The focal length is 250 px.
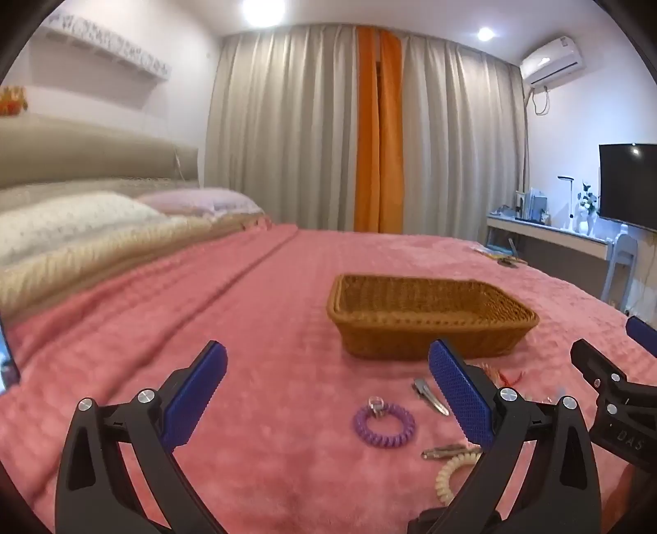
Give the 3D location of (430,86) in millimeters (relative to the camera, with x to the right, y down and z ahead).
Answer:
(952, -1733, 1758)

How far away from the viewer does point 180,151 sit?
1344 mm

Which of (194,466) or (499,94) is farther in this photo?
(499,94)

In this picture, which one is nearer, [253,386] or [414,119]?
[253,386]

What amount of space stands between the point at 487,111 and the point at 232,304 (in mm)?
2712

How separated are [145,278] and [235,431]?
42.8 cm

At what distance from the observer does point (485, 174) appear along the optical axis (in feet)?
6.278

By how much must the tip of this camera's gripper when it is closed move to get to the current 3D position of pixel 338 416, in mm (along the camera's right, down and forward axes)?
(10, 96, 72)

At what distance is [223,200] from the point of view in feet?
3.379

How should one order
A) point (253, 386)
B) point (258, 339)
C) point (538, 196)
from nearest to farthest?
point (253, 386)
point (258, 339)
point (538, 196)

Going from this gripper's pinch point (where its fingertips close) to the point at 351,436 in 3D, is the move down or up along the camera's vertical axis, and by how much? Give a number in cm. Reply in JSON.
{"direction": "down", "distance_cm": 10.3}

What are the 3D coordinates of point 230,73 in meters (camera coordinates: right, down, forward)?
(-0.961, -1.948, 1.770)

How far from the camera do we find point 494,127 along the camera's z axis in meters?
1.774

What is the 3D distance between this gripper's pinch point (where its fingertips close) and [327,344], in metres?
0.202

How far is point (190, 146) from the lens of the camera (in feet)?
4.745

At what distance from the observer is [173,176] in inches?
51.55

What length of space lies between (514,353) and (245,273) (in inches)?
23.25

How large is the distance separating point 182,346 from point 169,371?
0.057 metres

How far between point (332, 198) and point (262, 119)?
0.971 m

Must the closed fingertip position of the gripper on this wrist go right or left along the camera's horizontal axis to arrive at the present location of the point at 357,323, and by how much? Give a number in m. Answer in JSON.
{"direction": "right", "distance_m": 0.030}

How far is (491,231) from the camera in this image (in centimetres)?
202.6

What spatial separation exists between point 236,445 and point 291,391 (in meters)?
0.086

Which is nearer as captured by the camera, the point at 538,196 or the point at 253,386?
the point at 253,386

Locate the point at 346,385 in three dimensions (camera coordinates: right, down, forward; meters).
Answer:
(0.019, 0.119, 0.246)

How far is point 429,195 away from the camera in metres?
2.018

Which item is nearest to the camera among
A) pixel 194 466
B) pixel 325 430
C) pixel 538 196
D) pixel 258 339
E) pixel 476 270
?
pixel 194 466

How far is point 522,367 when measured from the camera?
0.800ft
